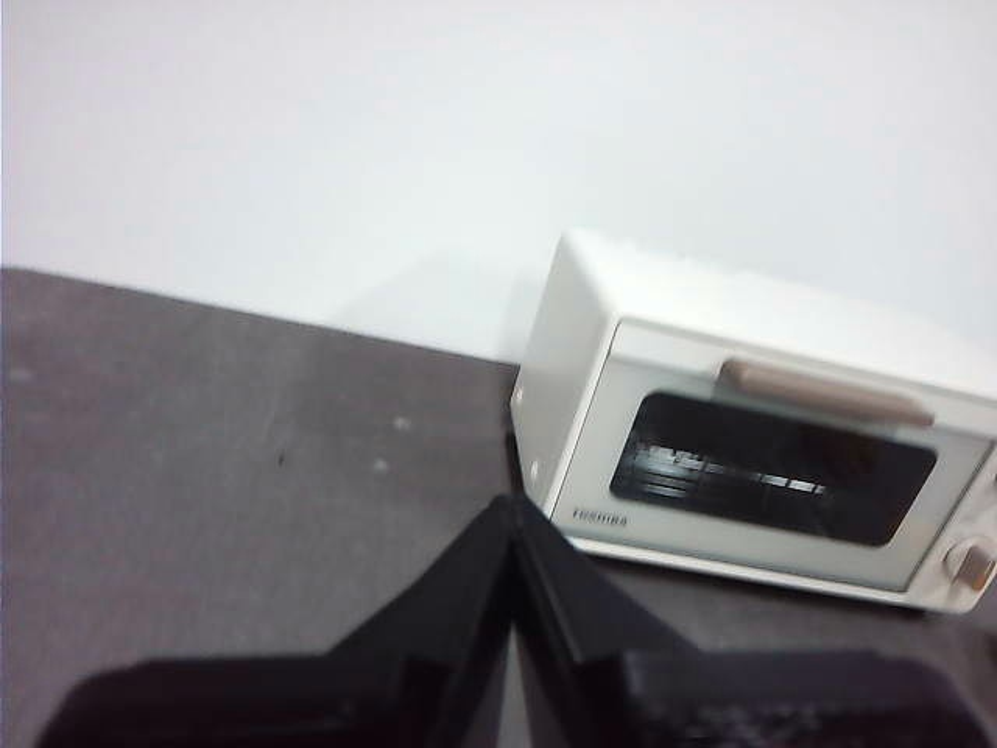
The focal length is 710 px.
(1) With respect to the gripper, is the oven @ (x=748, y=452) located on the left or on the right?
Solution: Right.
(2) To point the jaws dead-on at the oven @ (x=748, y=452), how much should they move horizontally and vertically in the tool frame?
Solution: 0.162 meters to the right and 0.148 meters down.
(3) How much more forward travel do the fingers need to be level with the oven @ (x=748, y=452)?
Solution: 0.330 meters.
